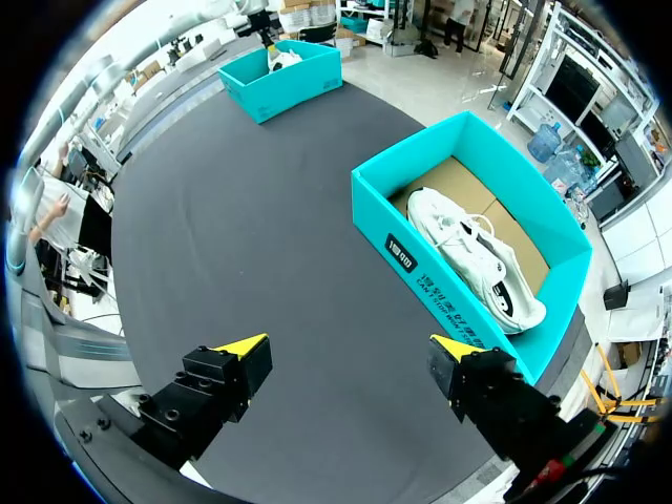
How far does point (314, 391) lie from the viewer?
308 millimetres

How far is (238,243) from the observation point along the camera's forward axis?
38.9 centimetres

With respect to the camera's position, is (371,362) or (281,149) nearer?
(371,362)

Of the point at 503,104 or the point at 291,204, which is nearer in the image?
the point at 291,204

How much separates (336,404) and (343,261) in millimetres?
242

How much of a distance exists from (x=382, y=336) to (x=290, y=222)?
0.855 ft

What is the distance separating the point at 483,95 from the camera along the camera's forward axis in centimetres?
178.4

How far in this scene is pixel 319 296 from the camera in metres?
0.355

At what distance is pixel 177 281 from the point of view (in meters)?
0.367

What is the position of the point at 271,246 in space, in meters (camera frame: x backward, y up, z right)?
(-0.385, 0.023, -0.144)

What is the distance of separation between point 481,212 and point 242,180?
52.6cm

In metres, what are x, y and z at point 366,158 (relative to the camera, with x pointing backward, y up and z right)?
(-0.442, 0.217, 0.035)

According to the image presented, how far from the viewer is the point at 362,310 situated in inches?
13.67

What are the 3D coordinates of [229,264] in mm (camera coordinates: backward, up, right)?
(-376, -10, -231)

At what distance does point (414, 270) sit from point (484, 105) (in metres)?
2.660

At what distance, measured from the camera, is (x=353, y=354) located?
326mm

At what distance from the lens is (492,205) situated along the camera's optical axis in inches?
15.58

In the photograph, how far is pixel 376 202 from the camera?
26.1 centimetres

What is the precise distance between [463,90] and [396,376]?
2.920 metres

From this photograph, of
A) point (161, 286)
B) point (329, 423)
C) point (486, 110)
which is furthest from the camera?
point (486, 110)

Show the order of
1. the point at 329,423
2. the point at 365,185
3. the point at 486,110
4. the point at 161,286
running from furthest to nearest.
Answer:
the point at 486,110, the point at 161,286, the point at 329,423, the point at 365,185

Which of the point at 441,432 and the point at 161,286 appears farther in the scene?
the point at 161,286

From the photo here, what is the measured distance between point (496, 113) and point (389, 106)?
223.8 centimetres
